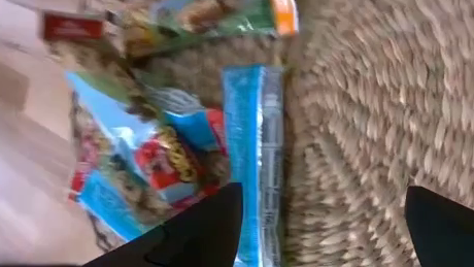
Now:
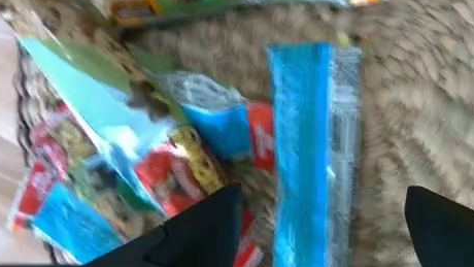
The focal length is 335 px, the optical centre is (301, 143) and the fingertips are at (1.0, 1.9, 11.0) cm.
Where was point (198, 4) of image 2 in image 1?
[177, 40]
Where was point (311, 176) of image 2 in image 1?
[248, 160]
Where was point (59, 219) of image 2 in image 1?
[94, 194]
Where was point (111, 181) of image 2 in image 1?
[122, 165]
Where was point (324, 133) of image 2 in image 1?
[256, 129]
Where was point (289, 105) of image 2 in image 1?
[234, 109]
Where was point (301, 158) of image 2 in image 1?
[242, 147]
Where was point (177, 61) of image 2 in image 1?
[172, 79]
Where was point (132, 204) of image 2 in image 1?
[134, 180]
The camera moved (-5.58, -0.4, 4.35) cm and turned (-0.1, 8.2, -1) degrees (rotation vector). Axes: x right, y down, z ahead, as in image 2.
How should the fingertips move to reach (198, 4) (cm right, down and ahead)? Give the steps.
In image 1: (177, 40)
Lens distortion: small
Without the rotation = (177, 40) rotated by (0.1, -8.2, 1) degrees = (121, 30)
Parallax in x = 121 - 198 = -77 px
Pixels from centre = 121 - 301 = -180 px
Depth = (focal length * move right - pixels from centre * move ahead) / parallax = (335 * (-5.58) - (-180) * 4.35) / (-77) = (-1869.3 - (-783)) / (-77) = -1086.3 / (-77) = 14.1 cm
Right of the camera = (x - centre x) * depth / focal length = (198 - 301) * 14.1 / 335 = -4.3 cm
Down from the camera = (y - centre y) * depth / focal length = (4 - 143) * 14.1 / 335 = -5.9 cm
Offset = (right, down, depth) - fingertips = (-4.3, -5.9, 14.1) - (1.0, 1.9, 11.0) = (-5.3, -7.8, 3.1) cm
Would closing now pinch that exact spot? no
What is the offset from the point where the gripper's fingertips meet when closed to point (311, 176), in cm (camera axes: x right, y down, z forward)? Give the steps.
In image 1: (248, 160)
Lens distortion: small
Without the rotation = (248, 160) rotated by (0.1, -8.2, 1) degrees = (197, 159)
Parallax in x = 197 - 311 = -114 px
Pixels from centre = 197 - 301 = -104 px
Depth = (focal length * move right - pixels from centre * move ahead) / parallax = (335 * (-5.58) - (-104) * 4.35) / (-114) = (-1869.3 - (-452.4)) / (-114) = -1416.9 / (-114) = 12.4 cm
Right of the camera = (x - centre x) * depth / focal length = (311 - 301) * 12.4 / 335 = 0.4 cm
Down from the camera = (y - centre y) * depth / focal length = (176 - 143) * 12.4 / 335 = 1.2 cm
Offset = (right, down, depth) - fingertips = (0.4, 1.2, 12.4) - (1.0, 1.9, 11.0) = (-0.6, -0.7, 1.4) cm
Would closing now pinch that exact spot? no
